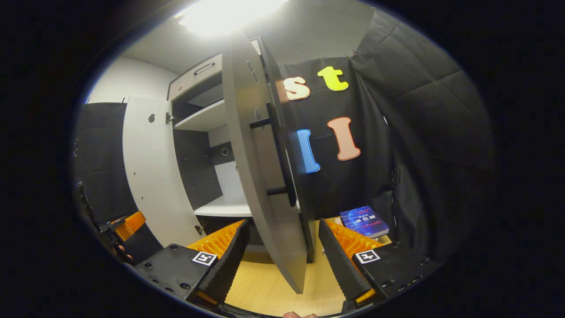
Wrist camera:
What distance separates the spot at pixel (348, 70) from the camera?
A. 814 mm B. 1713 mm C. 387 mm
A
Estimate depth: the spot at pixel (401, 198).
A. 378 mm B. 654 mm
B
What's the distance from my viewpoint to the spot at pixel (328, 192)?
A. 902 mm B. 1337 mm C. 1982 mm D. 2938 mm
A
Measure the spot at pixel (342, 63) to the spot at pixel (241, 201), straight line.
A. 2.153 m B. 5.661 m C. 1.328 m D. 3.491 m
C
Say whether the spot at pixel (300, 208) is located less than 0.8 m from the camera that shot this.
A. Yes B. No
A
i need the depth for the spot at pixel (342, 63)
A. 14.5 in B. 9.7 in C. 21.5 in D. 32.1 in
D
